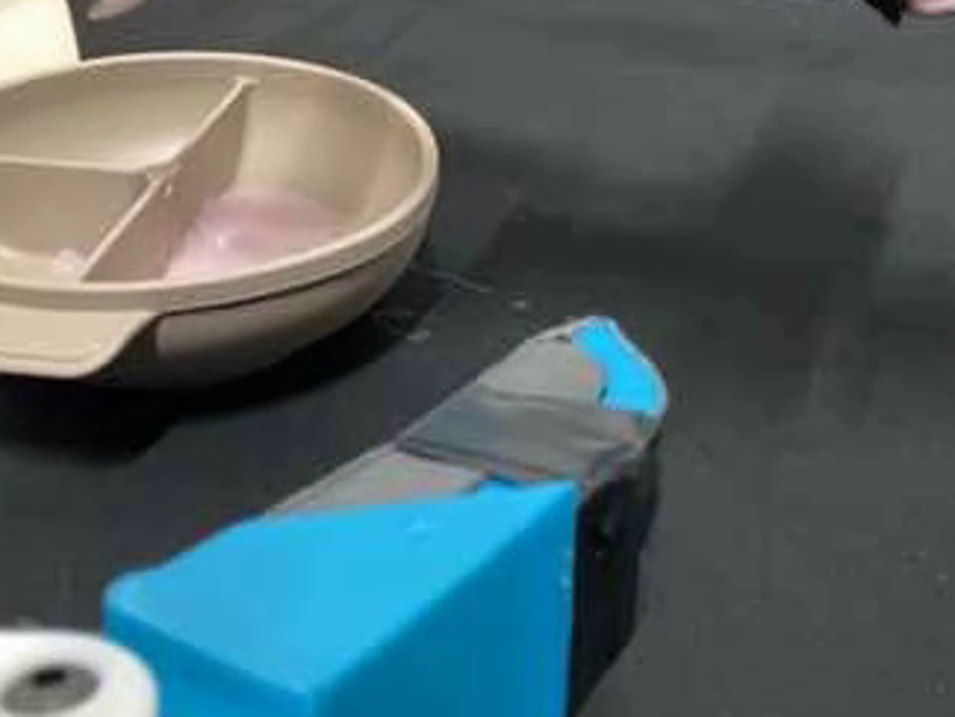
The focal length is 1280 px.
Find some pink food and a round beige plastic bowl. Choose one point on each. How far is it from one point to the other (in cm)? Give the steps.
Pink food: at (249, 228), depth ~ 43.0 cm
Round beige plastic bowl: at (33, 208), depth ~ 42.1 cm
Difference in the image plane ~ 6.9 cm
Depth difference = 43.0 - 42.1 = 0.9 cm
Distance = sqrt(difference in the image plane**2 + depth difference**2) = sqrt(6.9**2 + 0.9**2) = 7.0 cm
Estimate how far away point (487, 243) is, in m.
0.449
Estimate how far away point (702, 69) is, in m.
0.571
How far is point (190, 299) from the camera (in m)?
0.335
